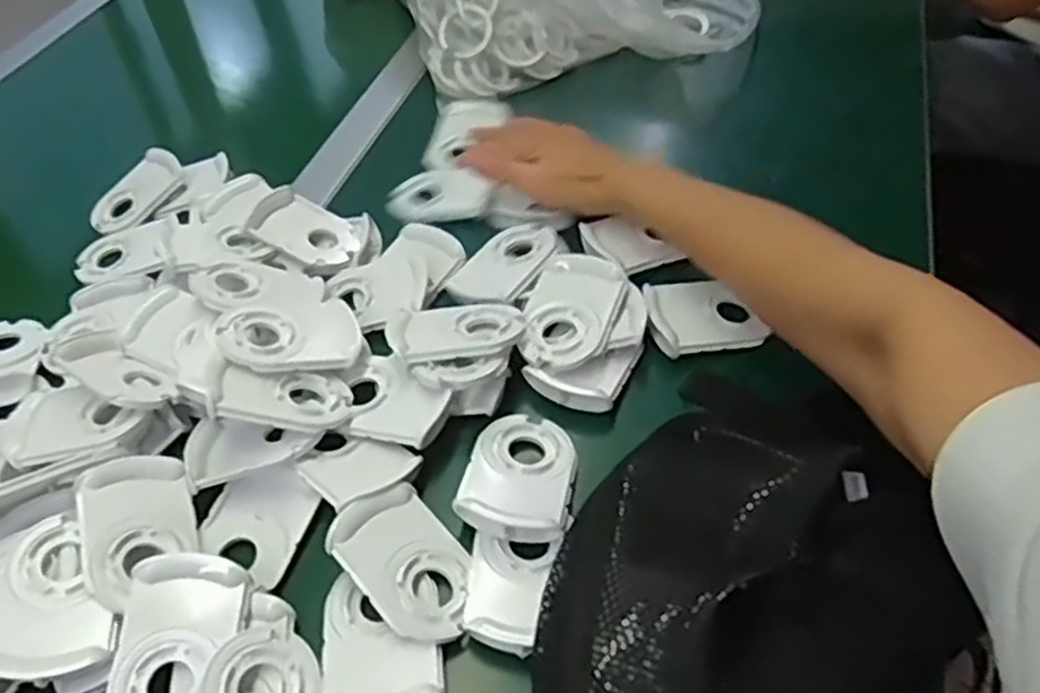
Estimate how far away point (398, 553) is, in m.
0.39
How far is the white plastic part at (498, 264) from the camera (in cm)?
53.7
